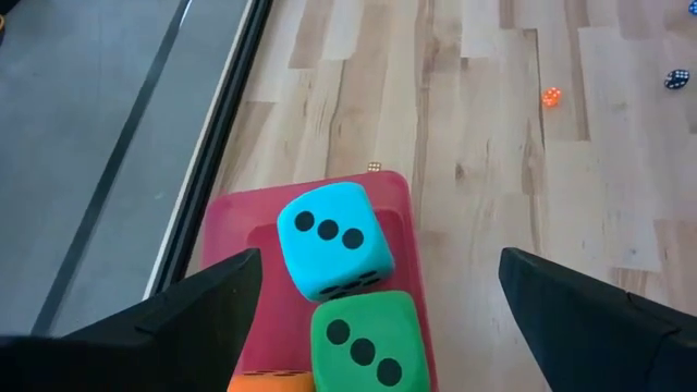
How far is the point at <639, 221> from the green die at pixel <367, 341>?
27.4 centimetres

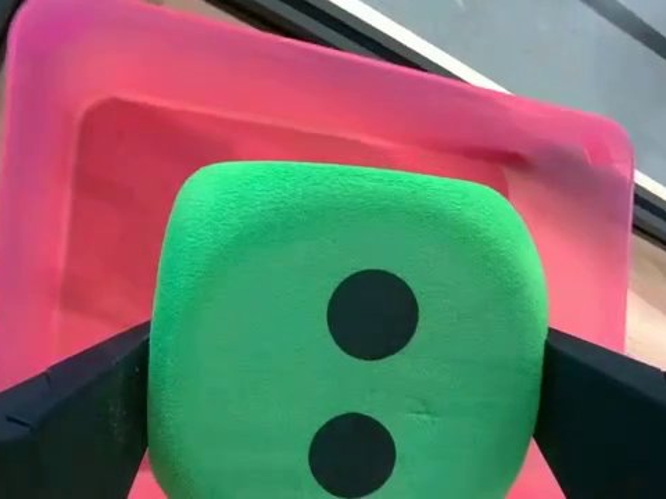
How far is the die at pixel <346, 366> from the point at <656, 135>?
178.2 centimetres

